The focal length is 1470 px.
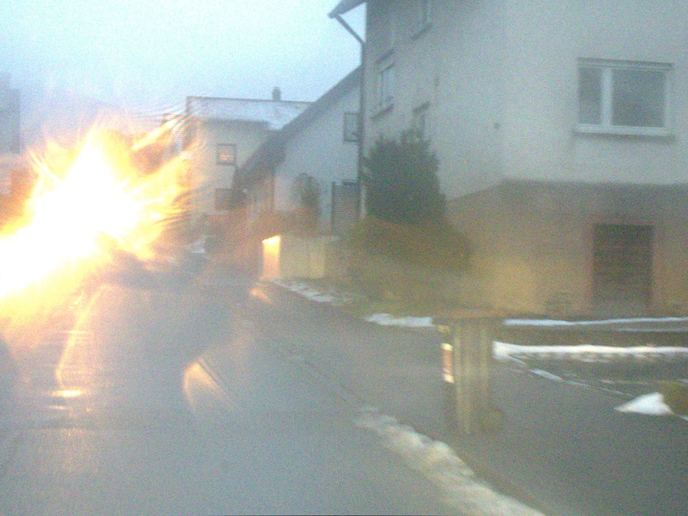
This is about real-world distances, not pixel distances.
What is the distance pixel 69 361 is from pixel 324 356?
144 inches

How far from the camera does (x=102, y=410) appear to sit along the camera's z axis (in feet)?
43.5

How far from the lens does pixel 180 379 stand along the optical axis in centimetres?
1628

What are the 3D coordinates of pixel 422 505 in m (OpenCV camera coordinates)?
(0.47, 1.46, 8.72)

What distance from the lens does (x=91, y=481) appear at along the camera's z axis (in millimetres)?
9417

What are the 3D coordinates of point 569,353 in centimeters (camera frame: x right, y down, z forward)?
(299, 126, 1956)

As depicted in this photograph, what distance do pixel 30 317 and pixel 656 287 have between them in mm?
11368

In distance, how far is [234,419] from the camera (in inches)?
502

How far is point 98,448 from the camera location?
1101 centimetres

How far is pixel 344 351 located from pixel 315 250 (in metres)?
23.0

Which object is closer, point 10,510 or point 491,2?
point 10,510

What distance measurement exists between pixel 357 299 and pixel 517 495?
22.2 meters

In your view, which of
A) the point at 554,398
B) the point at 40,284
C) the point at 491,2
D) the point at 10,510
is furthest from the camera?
the point at 40,284

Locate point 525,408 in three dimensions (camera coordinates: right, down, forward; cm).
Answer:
(167, 138, 1359)

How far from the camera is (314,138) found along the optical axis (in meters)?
60.5

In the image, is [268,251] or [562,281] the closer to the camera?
[562,281]

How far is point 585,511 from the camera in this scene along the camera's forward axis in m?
8.20

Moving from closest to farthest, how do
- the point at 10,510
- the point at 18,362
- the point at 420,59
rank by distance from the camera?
the point at 10,510, the point at 18,362, the point at 420,59

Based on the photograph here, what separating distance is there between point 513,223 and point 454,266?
1.39 meters

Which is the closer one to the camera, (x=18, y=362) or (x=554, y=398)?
(x=554, y=398)

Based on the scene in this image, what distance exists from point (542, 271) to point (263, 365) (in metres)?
9.38

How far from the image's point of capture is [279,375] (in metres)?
17.3

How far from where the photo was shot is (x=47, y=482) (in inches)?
367
